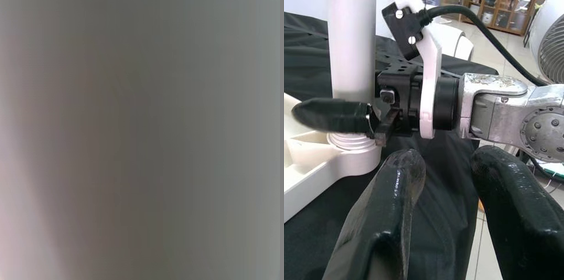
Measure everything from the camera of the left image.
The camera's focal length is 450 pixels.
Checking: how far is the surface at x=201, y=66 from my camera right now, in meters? 0.049 m.
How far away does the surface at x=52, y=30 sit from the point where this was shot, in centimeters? 4.5 cm.
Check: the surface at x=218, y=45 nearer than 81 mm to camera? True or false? True.
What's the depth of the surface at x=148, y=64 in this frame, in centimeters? 4.7 cm.
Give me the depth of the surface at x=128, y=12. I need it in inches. 1.8 in.
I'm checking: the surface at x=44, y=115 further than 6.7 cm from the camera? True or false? False.
